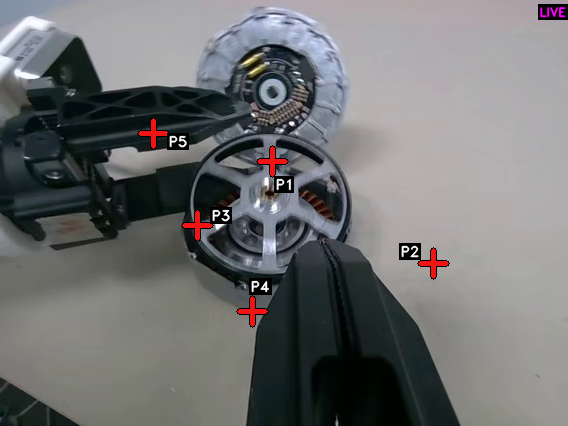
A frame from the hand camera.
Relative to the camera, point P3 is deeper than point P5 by 2.7 cm.
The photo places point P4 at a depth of 18.8 cm.
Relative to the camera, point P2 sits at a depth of 20.5 cm.
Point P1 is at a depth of 18.3 cm.
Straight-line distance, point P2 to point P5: 16.7 cm.
